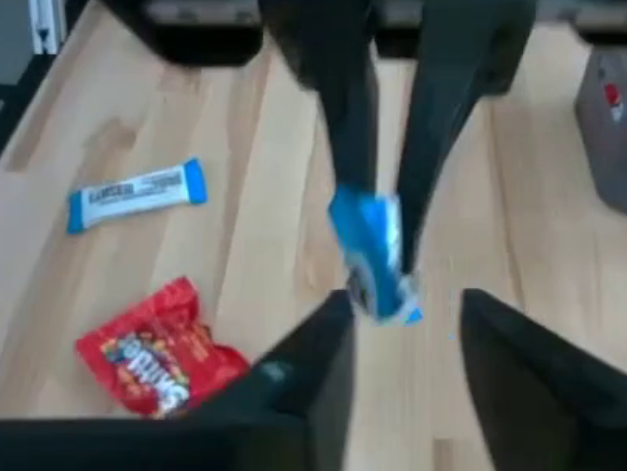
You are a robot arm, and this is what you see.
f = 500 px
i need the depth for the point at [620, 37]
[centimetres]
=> 14.9 centimetres, roughly.
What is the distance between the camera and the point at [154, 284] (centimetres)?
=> It's 33.4 centimetres away.
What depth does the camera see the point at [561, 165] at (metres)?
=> About 0.356 metres from the camera.
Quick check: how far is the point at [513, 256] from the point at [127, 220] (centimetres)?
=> Around 26.2 centimetres.
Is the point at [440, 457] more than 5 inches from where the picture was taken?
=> yes
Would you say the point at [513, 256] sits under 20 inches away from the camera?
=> yes
